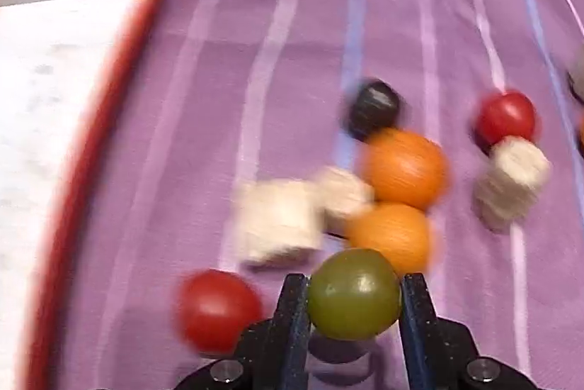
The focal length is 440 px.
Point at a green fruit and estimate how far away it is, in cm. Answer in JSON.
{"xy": [355, 289], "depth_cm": 10.8}
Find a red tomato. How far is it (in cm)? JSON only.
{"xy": [216, 305], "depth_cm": 13.4}
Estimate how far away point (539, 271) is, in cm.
18.0
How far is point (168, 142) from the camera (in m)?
0.19
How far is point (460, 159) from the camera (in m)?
0.20
